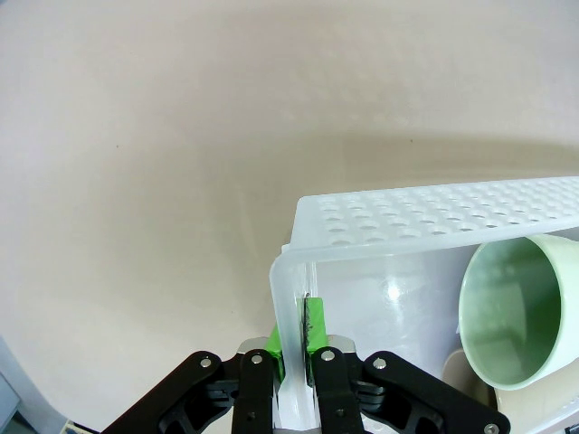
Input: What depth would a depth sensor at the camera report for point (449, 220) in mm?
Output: 110 mm.
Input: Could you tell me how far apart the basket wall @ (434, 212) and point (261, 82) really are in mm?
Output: 115 mm.
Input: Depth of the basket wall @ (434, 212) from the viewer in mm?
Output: 118 mm.
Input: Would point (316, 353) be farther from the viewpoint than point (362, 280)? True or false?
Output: False.
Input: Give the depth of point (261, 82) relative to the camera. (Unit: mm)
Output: 170 mm.
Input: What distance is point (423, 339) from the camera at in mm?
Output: 217 mm.
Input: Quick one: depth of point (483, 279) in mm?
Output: 188 mm.
